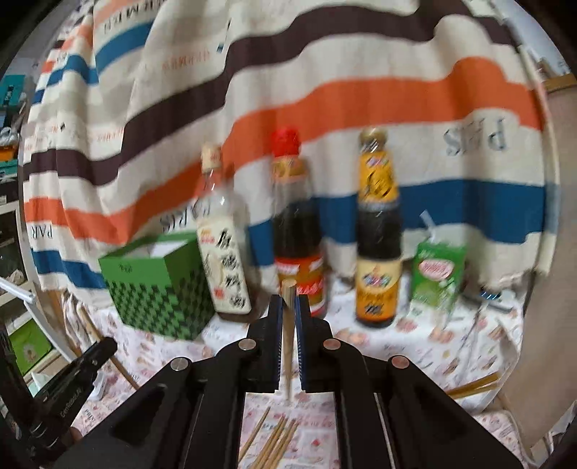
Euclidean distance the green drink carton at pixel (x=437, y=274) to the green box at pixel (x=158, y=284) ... 35.9 centimetres
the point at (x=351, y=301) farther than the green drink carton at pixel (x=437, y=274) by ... 10.5 centimetres
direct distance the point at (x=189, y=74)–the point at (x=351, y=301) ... 45.7 centimetres
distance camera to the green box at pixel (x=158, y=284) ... 25.1 centimetres
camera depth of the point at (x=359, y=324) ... 27.9 centimetres
